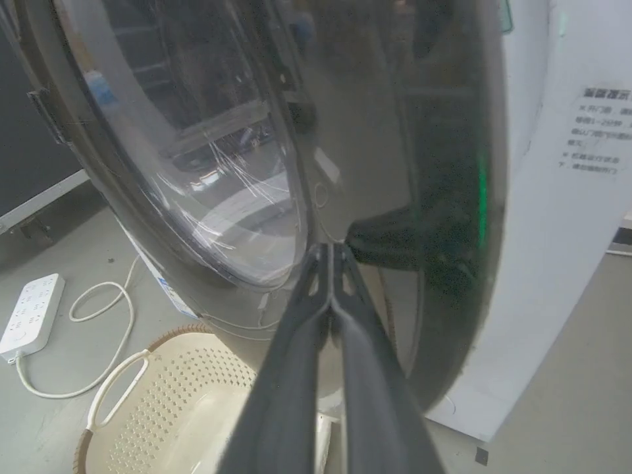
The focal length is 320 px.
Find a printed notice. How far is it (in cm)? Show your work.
Position in the image: (606, 117)
Endpoints: (591, 174), (615, 88)
Apparent size = sqrt((615 - 591)**2 + (174 - 88)**2) = 89 px
Actual size ~ 4.6 cm
Depth = focal length * actual size / apparent size = 320 * 4.6 / 89 = 16.5 cm
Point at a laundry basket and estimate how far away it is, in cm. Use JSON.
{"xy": [162, 433], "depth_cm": 50.0}
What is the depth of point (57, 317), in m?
0.776
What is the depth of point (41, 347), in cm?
70.5
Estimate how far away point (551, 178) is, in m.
0.192
